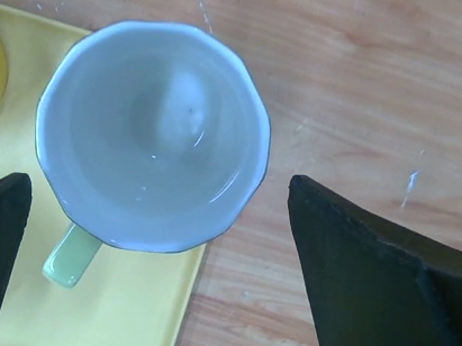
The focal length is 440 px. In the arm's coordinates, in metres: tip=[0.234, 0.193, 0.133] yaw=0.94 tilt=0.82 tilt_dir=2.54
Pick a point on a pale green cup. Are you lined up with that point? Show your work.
Pale green cup: pixel (152, 134)
Spot straight below the gripper: (170, 155)
Error right in the picture ~ -0.011 m
Error up in the picture ~ 0.012 m
Picture right, in the arm's axes = (cos(yaw), sin(yaw)) = (cos(0.94), sin(0.94)) = (0.590, 0.808)
Picture up, in the arm's axes = (-sin(yaw), cos(yaw)) = (-0.808, 0.590)
Move = error right * picture right + error up * picture up = -0.011 * (0.590, 0.808) + 0.012 * (-0.808, 0.590) = (-0.016, -0.002) m
Target = tip + move = (0.234, 0.193) + (-0.016, -0.002) = (0.218, 0.191) m
Length of the move = sqrt((-0.016)**2 + (-0.002)**2) = 0.016 m
Lined up (within 0.02 m)? 0.016 < 0.02, so yes
